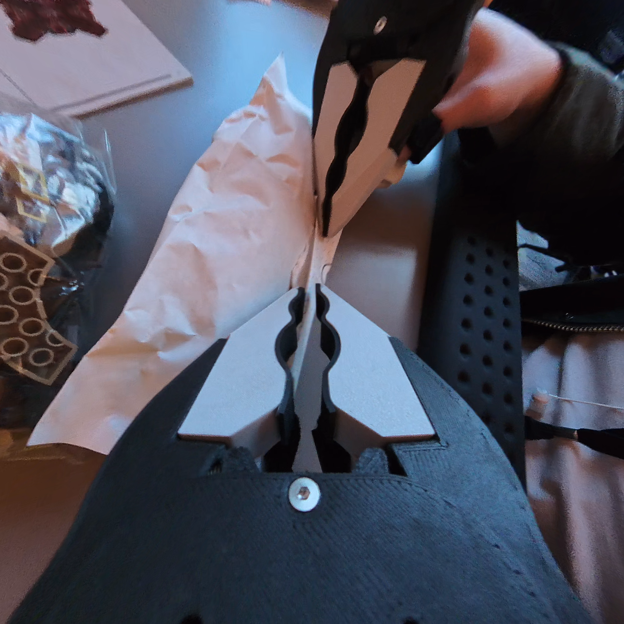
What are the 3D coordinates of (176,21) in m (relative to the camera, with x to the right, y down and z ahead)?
(-0.102, -0.218, 0.196)

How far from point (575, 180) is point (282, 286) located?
0.288 m

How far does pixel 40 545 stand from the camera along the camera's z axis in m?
0.102

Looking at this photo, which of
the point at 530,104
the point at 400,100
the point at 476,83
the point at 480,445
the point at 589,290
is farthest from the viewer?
the point at 589,290

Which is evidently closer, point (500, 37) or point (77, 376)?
point (77, 376)

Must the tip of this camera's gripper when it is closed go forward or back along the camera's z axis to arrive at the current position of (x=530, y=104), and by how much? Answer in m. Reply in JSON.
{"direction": "forward", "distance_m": 0.040}

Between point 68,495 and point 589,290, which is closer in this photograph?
point 68,495

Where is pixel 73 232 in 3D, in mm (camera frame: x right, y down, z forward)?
(-97, -32, 107)

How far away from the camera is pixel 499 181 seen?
0.261 meters

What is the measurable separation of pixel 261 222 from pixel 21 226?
9.1cm

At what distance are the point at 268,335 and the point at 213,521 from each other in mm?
58

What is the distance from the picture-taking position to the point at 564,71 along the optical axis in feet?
0.603

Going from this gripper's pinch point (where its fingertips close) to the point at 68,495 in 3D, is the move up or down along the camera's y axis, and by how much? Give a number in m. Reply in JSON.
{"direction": "down", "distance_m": 0.091}

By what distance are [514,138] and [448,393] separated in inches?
10.31

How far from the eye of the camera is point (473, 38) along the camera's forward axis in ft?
0.529

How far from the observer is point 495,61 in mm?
165

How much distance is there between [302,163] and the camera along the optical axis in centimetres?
16.5

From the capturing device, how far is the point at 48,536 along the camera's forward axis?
0.104m

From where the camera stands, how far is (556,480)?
202 millimetres

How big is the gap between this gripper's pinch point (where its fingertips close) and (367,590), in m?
0.127

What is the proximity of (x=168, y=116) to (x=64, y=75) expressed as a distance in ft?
0.177

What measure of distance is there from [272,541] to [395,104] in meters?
0.190

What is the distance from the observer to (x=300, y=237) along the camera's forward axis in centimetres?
16.3

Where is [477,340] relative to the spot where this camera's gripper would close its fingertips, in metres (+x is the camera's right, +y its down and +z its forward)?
(0.130, 0.037, 0.051)

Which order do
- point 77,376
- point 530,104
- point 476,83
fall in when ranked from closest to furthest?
point 77,376
point 476,83
point 530,104

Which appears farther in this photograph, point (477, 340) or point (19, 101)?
point (477, 340)

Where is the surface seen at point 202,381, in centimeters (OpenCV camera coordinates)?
(-3.3, 2.1, 7.9)
